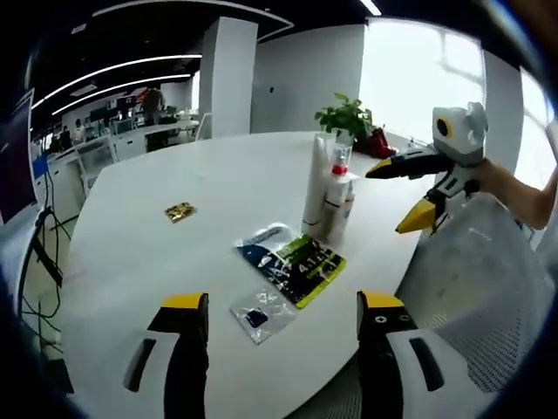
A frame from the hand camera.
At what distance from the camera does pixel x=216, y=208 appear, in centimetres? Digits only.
40.3
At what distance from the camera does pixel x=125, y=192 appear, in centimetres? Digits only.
43.0
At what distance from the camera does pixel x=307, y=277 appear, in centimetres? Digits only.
26.2
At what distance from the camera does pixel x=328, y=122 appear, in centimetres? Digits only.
101.5
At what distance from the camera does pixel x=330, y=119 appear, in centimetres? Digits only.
98.8
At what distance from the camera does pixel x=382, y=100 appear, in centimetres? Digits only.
189.6
